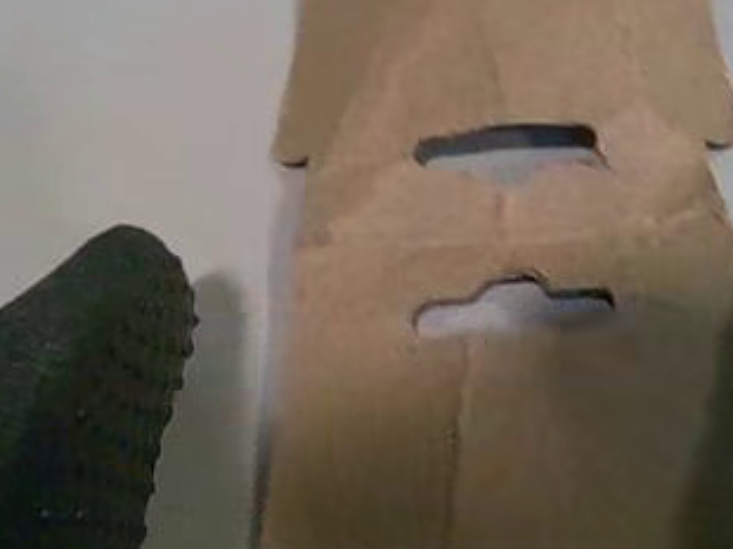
### I want to know how far pixel 488,377 is from the camera. [millimetres]
94 mm from the camera.

### I want to know how far pixel 140,164 is from the camera. [millimetres]
134 mm from the camera.

### I want to know how far pixel 710,233 is from the camera. [millimetres]
100 mm from the camera.

### I want to know how far pixel 504,50 is from the camera. [millimetres]
121 mm from the camera.

### I want to know how far pixel 634,467 is from the camera. [millimetres]
88 mm from the camera.

### I want to know how far pixel 554,159 is from the camera. [millimetres]
113 mm from the camera.

